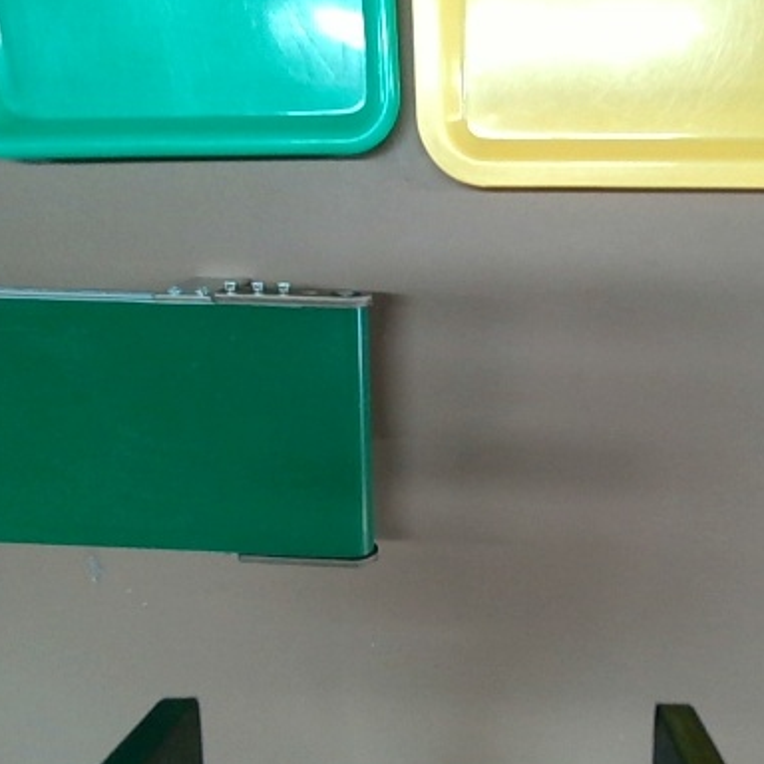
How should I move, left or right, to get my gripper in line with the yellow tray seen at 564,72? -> right
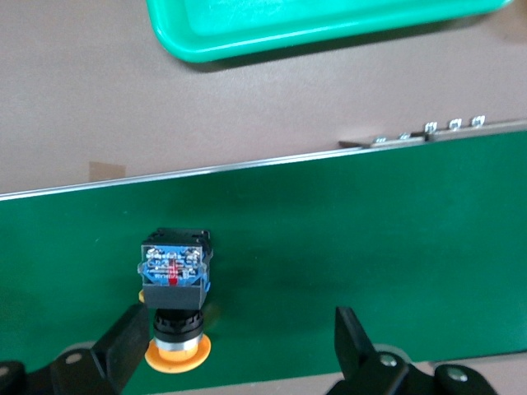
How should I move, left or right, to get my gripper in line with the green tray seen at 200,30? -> left
